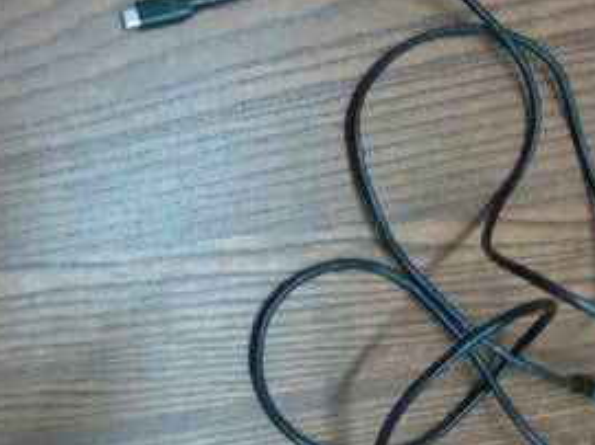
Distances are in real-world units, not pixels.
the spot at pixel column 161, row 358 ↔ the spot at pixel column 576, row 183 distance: 236 mm
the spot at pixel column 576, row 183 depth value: 390 mm
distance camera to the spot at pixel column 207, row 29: 321 mm
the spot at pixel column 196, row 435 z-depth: 308 mm
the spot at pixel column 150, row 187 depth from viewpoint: 307 mm
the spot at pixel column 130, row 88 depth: 307 mm
